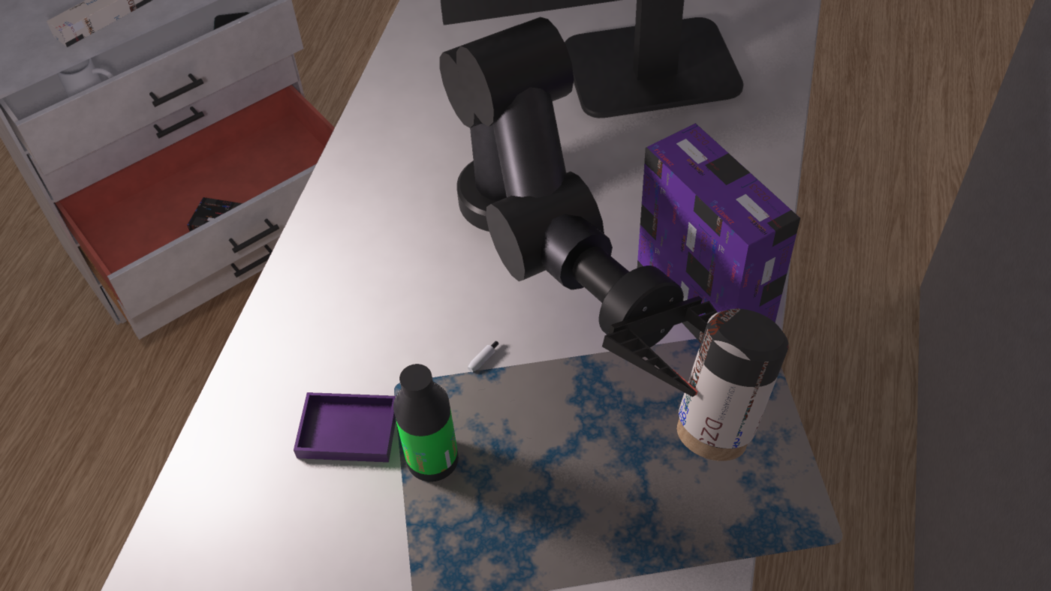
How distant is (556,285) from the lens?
1240 millimetres

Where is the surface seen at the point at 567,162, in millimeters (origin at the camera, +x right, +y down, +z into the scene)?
(53, -169, 1364)

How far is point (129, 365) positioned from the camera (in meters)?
2.339

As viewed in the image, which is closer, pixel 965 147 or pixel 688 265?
pixel 688 265

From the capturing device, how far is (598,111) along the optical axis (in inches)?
55.35

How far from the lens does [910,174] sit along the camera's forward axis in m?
2.609

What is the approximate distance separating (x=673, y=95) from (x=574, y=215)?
42.4 cm

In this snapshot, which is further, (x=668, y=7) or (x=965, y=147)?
(x=965, y=147)

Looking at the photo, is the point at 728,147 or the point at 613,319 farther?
the point at 728,147

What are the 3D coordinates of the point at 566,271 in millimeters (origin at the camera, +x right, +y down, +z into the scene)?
(40, -24, 1049)

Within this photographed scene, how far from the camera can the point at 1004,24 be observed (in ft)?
9.672

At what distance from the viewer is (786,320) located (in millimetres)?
2350

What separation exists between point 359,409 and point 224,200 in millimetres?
1205

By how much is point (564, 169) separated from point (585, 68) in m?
0.412

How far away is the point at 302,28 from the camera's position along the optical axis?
3.051 meters

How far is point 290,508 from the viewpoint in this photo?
1074 mm

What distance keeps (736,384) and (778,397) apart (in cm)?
26.0

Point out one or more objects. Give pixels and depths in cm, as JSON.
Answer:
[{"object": "jar", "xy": [731, 383], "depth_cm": 89.4}, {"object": "tray", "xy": [346, 427], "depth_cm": 112.7}]
